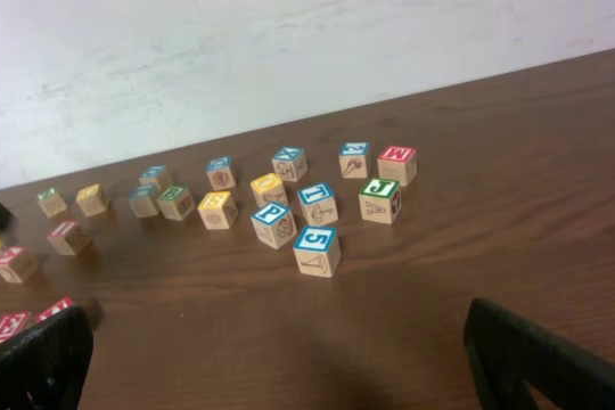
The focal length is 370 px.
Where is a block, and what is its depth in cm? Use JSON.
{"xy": [316, 245], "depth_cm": 30.3}
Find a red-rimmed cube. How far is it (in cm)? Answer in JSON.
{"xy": [396, 160], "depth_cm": 37.6}
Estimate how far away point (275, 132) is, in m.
0.590
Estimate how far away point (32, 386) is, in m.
0.071
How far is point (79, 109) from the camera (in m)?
0.606
